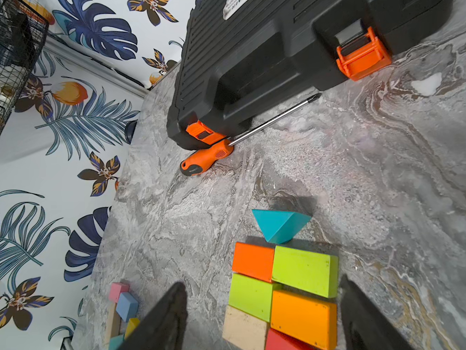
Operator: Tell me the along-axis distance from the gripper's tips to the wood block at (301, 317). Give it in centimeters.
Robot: Along the tool axis, the wood block at (301, 317) sits beyond the tool tip by 5.9 cm.
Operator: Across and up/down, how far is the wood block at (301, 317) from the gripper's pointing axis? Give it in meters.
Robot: Aligning the claw with the wood block at (301, 317) in the gripper's frame takes 0.030 m right and 0.108 m down.
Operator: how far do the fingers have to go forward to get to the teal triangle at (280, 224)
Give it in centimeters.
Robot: The teal triangle at (280, 224) lies ahead of the gripper tips, along the gripper axis, by 10.9 cm.
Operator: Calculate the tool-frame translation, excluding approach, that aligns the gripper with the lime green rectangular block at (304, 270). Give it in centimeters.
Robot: In the gripper frame, pointing the fingers straight at the lime green rectangular block at (304, 270) calls for a shift of 3.3 cm right and 8.4 cm down.
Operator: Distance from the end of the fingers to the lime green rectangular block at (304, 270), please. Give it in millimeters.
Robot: The gap between the jaw tips and the lime green rectangular block at (304, 270) is about 122 mm.
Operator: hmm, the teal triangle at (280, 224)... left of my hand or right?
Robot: Aligning the TCP with the teal triangle at (280, 224) requires a shift to the right.
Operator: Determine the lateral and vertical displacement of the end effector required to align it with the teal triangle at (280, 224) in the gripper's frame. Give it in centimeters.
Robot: The alignment correction needed for the teal triangle at (280, 224) in the tool frame is 1.3 cm right and 6.0 cm down.
